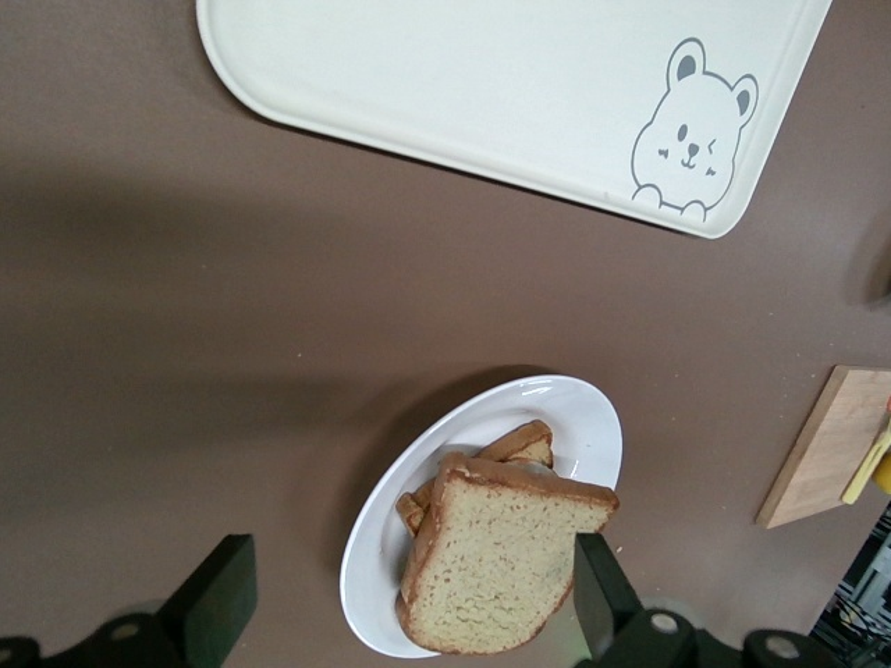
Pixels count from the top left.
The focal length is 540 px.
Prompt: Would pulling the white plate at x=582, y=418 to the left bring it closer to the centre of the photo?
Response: yes

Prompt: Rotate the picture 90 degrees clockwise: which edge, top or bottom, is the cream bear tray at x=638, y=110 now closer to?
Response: bottom

